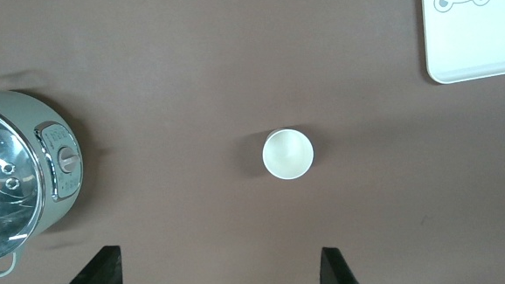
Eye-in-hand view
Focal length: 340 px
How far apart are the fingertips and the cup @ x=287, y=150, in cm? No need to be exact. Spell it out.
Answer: forty-four centimetres
